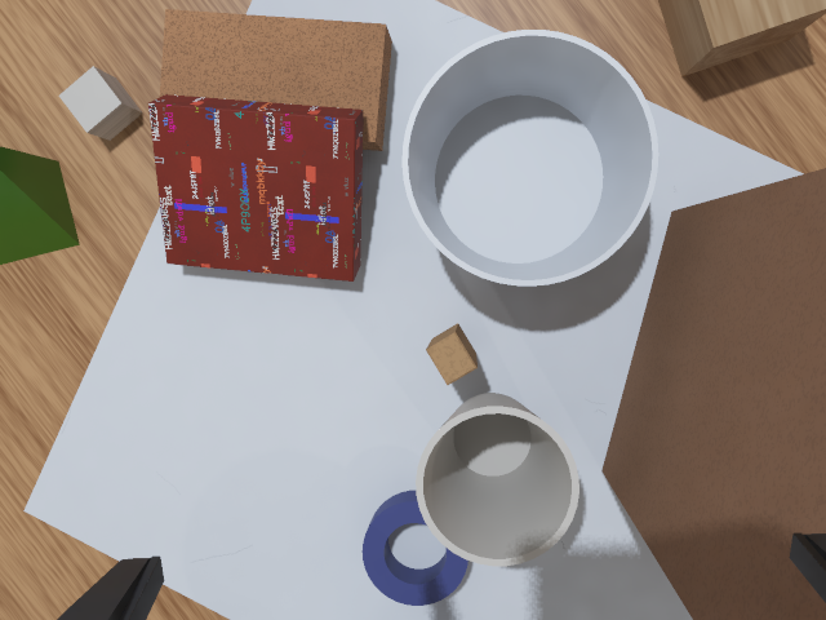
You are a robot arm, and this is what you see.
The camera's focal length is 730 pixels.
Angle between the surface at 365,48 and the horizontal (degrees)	0 deg
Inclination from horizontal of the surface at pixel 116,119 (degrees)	90 deg
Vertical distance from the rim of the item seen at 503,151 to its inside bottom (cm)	7.2cm
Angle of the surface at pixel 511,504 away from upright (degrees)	7 deg
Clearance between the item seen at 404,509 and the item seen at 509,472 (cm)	1.6cm
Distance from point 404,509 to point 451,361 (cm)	9.2cm
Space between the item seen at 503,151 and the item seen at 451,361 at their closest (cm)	2.9cm
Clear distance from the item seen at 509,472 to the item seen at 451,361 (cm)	1.2cm
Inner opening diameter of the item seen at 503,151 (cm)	9.9cm
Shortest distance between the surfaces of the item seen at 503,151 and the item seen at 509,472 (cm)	5.0cm
